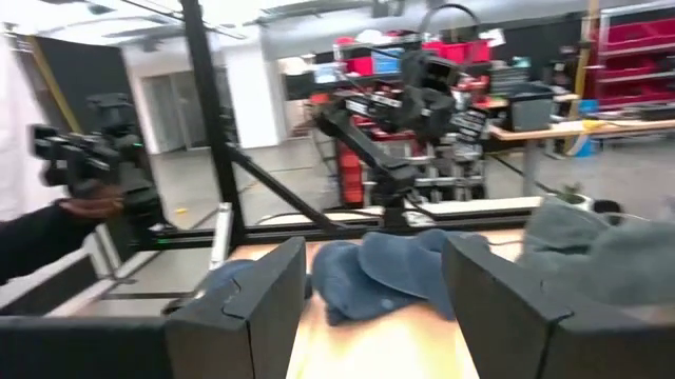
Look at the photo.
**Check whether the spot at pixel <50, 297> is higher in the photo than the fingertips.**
no

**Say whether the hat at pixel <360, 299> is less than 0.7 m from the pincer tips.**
yes

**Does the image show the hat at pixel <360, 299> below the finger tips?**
yes

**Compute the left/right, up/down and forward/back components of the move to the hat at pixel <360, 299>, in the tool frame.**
0.020 m to the right, 0.269 m down, 0.317 m forward

